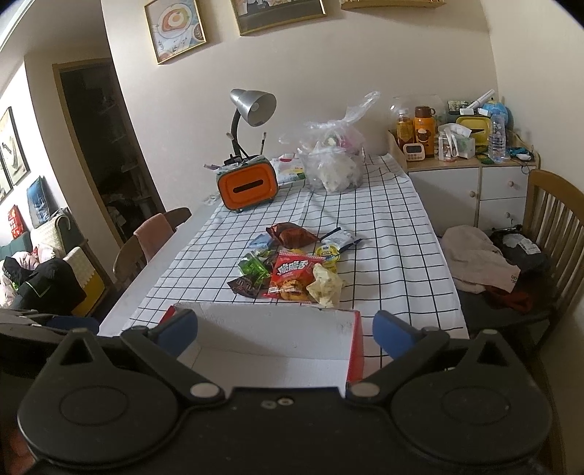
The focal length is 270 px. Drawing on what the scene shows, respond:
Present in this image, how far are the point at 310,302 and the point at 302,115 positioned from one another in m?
0.93

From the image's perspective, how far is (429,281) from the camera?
0.44 m

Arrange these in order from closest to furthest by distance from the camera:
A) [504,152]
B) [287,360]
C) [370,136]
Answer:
1. [287,360]
2. [504,152]
3. [370,136]

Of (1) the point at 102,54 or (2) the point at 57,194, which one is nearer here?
(2) the point at 57,194

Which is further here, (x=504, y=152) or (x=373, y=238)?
(x=504, y=152)

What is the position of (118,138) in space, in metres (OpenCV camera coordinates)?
(-2.064, -1.341, 2.661)

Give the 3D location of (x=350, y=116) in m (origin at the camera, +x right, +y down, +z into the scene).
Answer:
(0.194, -0.410, 0.758)

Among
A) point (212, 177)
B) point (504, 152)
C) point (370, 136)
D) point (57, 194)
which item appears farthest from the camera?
point (57, 194)

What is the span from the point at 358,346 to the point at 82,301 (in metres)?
2.08

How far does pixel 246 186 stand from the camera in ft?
2.82

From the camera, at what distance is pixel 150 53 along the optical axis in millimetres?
990

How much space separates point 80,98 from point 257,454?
12.008 ft

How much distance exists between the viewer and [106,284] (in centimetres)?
188.0

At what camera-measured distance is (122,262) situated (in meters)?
0.83

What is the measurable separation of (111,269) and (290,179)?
1.90 m

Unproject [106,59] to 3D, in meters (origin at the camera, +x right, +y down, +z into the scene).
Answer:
(-2.133, -2.228, 2.069)

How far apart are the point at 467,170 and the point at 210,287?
2.979 feet

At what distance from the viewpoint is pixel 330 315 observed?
0.31 m

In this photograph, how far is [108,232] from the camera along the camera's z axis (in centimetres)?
207.7

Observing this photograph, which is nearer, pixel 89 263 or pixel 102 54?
pixel 89 263

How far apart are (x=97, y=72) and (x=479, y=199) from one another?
3.80 metres

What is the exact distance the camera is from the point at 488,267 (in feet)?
2.37

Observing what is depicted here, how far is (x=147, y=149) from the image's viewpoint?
4.279 ft
